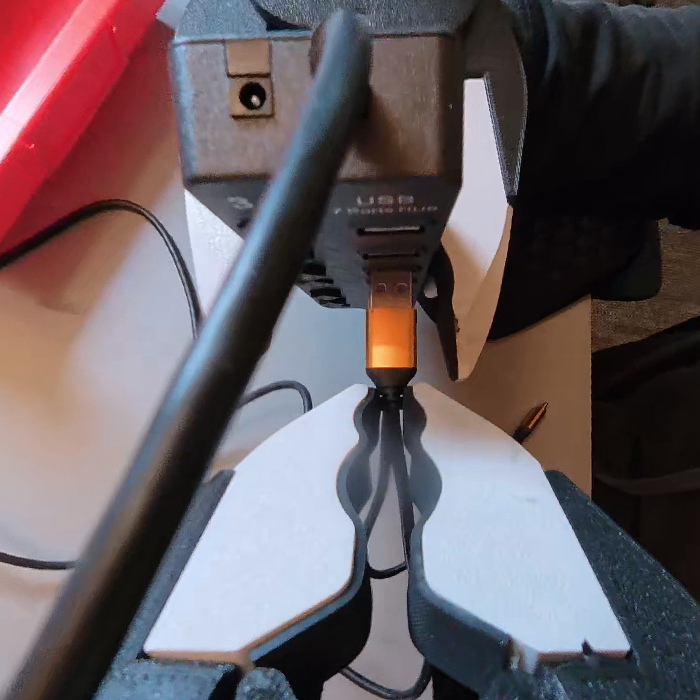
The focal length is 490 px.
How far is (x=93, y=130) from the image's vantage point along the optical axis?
0.320 meters

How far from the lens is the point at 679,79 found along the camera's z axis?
0.276m

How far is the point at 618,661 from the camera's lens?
0.178 ft

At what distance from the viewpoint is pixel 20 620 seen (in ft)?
0.795

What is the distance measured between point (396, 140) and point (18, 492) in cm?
27.5

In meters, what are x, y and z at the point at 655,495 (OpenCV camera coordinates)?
(0.189, 0.091, 0.270)

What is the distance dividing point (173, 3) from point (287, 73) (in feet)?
1.079

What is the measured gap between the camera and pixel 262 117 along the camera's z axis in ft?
0.274

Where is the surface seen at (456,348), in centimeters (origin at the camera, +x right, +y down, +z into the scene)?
(3.4, 0.1, 14.9)

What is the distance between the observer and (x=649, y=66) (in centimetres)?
27.1

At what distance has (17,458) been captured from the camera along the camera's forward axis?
26.4 centimetres

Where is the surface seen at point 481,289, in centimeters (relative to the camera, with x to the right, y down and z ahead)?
(4.2, -1.7, 15.0)

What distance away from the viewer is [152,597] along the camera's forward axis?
0.223 feet

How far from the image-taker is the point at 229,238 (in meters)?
0.149
